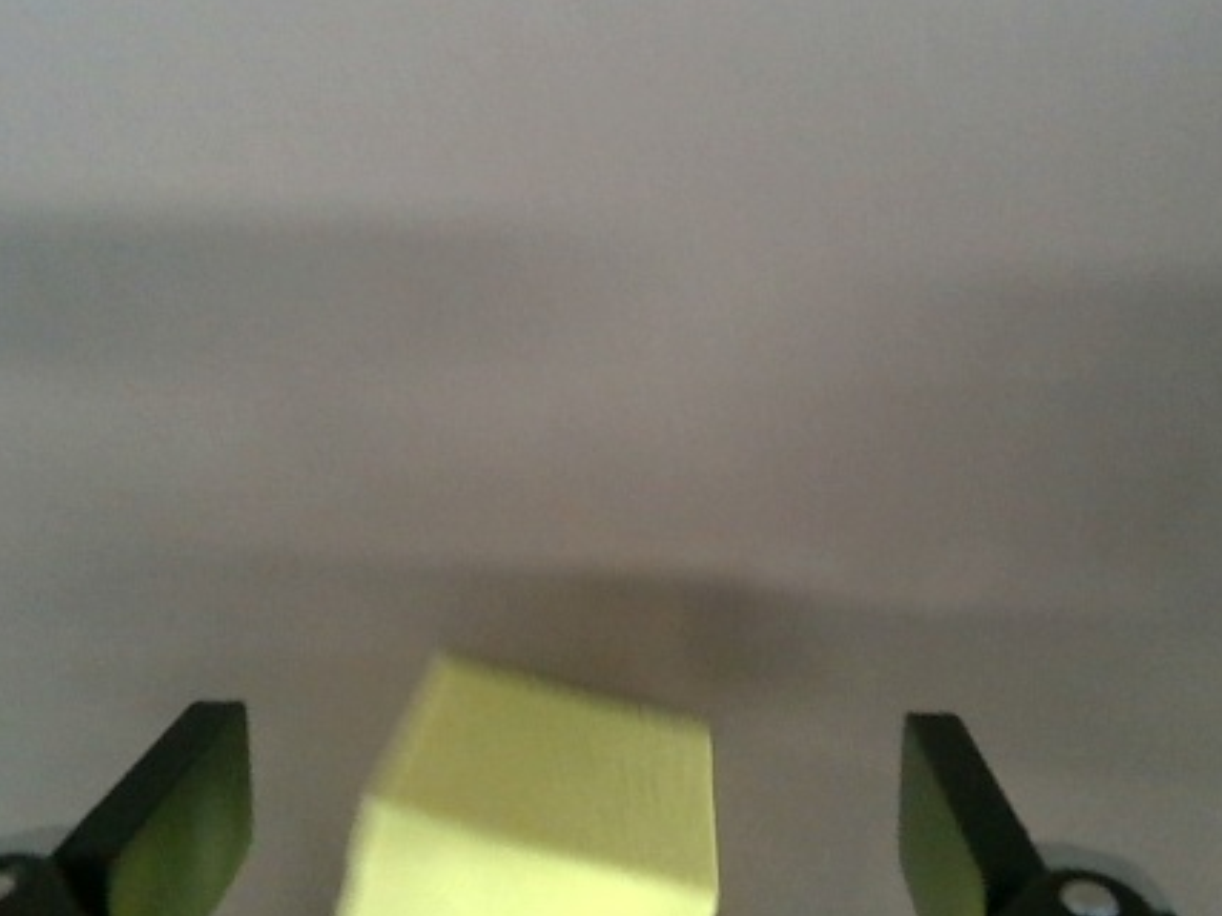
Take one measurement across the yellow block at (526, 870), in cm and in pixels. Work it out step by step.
Real span ≈ 6.0 cm
Endpoints: (352, 835), (714, 908)
Span in the image = √((714 − 352)² + (908 − 835)²) = 369 px
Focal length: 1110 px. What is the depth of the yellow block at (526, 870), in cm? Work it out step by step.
Depth = focal length × real span / span in the image = 1110 × 6.0 / 369 = 18.0 cm
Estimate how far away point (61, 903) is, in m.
0.103
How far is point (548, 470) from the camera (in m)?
0.225
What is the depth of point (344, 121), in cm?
20.7
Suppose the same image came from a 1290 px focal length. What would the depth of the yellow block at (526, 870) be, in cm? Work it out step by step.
Depth = focal length × real span / span in the image = 1290 × 6.0 / 369 = 21.0 cm
